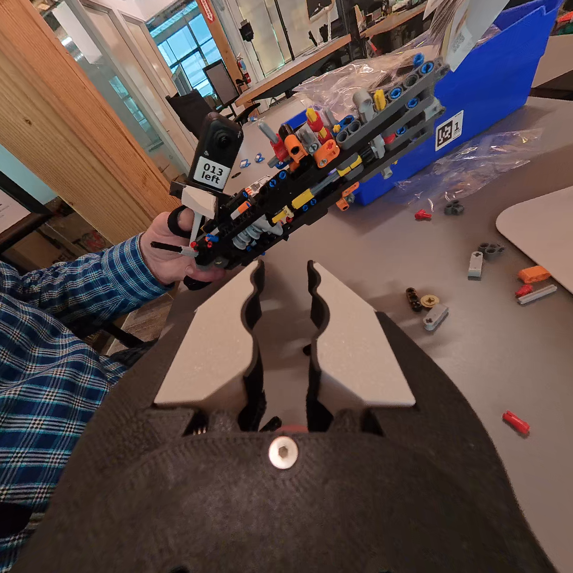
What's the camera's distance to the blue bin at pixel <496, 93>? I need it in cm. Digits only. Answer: 29.8
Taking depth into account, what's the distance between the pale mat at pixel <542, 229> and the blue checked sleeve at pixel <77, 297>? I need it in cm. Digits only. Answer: 50.4
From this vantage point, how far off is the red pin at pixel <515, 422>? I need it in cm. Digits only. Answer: 12.6
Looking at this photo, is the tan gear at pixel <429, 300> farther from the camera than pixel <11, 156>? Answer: Nope.
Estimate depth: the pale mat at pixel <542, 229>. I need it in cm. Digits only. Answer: 19.3
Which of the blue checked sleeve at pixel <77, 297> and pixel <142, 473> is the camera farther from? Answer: blue checked sleeve at pixel <77, 297>
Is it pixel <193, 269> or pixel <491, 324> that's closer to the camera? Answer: pixel <491, 324>
